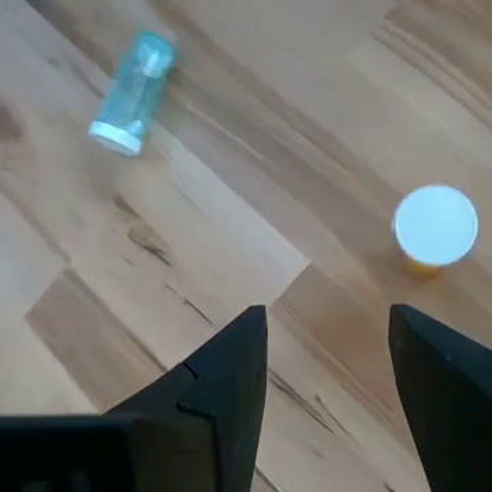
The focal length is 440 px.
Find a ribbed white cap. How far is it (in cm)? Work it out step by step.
Pixel: (435, 217)
Edges: (399, 244), (473, 206)
Apparent size = √((473 - 399)² + (244 - 206)²) = 83 px
Actual size ≈ 2.6 cm
Distance = focal length · actual size / apparent size = 440 · 2.6 / 83 = 13.8 cm
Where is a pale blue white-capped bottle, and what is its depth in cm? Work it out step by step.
Pixel: (122, 123)
Edges: (111, 147), (162, 39)
Apparent size = √((162 - 111)² + (147 - 39)²) = 119 px
Actual size ≈ 6.4 cm
Distance = focal length · actual size / apparent size = 440 · 6.4 / 119 = 23.7 cm
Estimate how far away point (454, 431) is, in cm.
7.3
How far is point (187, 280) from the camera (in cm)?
22.4
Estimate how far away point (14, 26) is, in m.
0.279
